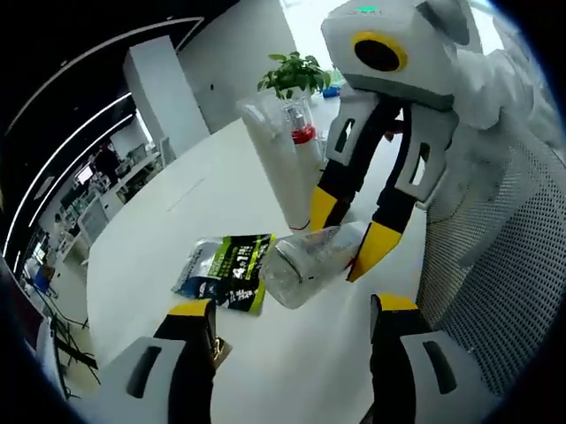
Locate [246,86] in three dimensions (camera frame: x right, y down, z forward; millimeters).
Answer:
(-629, -1954, 2363)

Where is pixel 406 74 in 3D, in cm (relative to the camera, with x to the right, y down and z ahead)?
(6.2, -7.2, 6.3)

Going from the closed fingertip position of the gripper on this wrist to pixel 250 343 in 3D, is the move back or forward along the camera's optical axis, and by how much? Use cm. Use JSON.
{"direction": "forward", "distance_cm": 4.1}

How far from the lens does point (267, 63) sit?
198.7cm

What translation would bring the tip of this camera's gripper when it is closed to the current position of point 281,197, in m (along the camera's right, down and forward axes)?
(-0.003, -0.067, 0.071)

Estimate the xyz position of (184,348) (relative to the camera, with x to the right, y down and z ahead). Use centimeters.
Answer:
(-4.2, 5.5, 5.3)

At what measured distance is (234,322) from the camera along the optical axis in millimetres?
188

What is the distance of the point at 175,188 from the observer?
1.893ft

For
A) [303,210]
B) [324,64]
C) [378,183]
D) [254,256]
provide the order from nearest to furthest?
[303,210]
[254,256]
[378,183]
[324,64]

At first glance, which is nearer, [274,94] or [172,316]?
[172,316]

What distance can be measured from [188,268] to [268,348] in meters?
0.189

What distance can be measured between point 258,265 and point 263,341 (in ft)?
0.334

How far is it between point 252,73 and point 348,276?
9.826ft

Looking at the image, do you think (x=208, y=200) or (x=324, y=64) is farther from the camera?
(x=324, y=64)

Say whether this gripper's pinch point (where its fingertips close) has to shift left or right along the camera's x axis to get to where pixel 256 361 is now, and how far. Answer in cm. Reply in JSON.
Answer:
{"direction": "left", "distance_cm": 3.0}

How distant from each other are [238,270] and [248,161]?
36.3cm

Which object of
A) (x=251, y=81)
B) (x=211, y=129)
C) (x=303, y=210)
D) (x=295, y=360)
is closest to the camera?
(x=295, y=360)

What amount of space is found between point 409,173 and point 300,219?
0.141 meters

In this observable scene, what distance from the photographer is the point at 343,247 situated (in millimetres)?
103

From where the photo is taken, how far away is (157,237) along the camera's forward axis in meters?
0.378

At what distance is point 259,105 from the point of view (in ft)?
0.457

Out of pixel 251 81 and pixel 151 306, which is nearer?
pixel 151 306

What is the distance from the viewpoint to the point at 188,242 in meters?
0.324

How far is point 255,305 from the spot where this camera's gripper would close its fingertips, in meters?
0.098

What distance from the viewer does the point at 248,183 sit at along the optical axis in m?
0.418

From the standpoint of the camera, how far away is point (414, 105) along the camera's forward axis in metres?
0.082

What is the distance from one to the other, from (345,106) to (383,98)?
30mm
